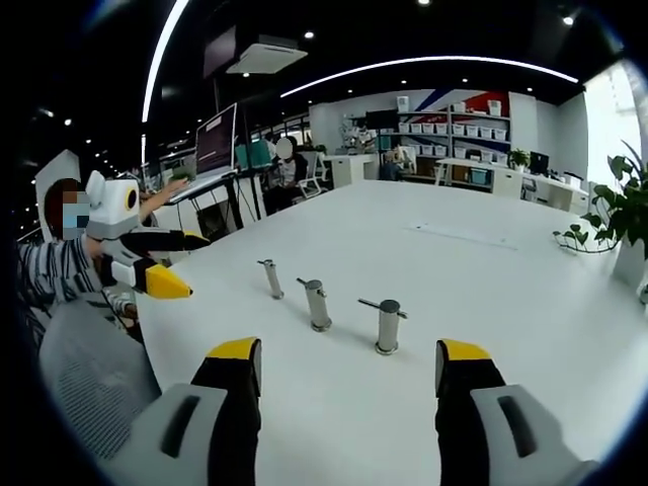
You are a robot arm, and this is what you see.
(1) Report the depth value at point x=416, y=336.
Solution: About 22.5 centimeters
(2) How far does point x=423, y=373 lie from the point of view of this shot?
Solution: About 17.9 centimeters
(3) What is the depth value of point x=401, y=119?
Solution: About 458.0 centimeters
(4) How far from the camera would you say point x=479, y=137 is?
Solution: About 341.4 centimeters
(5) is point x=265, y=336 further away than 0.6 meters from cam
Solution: No
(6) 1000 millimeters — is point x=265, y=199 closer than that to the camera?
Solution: No
